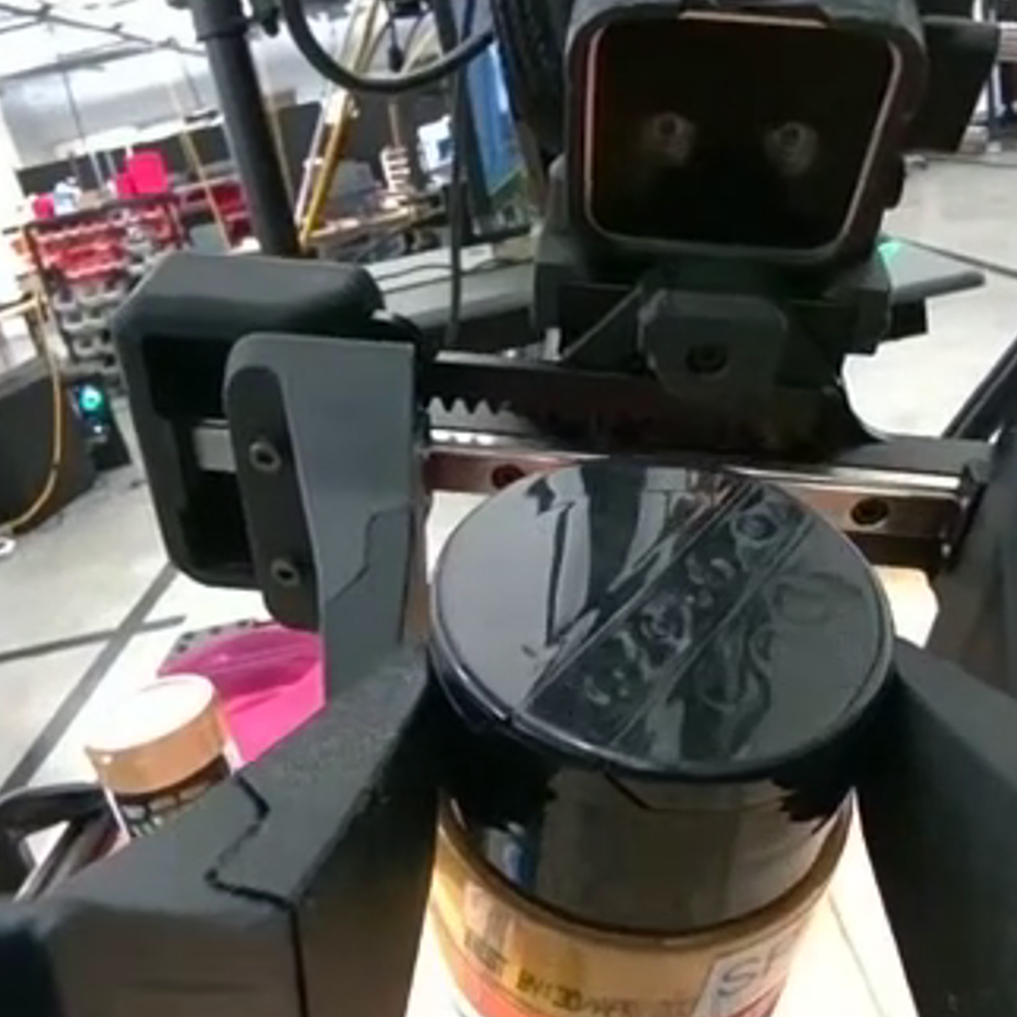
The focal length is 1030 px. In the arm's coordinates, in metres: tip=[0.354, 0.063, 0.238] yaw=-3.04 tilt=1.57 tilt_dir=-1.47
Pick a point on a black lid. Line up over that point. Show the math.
Black lid: at (664, 617)
Going straight down, the gripper lands at: (637, 684)
Gap right in the picture ≈ 0.005 m
Gap up in the picture ≈ -0.012 m, ignoring height (the point only appears above the landing spot because of the viewpoint)
Picture right, in the arm's axes = (cos(yaw), sin(yaw)) = (cos(-3.04), sin(-3.04)) = (-0.995, -0.101)
Picture up, in the arm's axes = (-sin(yaw), cos(yaw)) = (0.101, -0.995)
Move = gap right × picture right + gap up × picture up = 0.005 × (-0.995, -0.101) + (-0.012) × (0.101, -0.995) = (-0.006, 0.011) m
Goal = tip + move = (0.354, 0.063) + (-0.006, 0.011) = (0.348, 0.074) m
Distance to move = √((-0.006)² + 0.011²) = 0.013 m
Lined up before moving (within 0.02 m)? 0.013 < 0.02, so yes
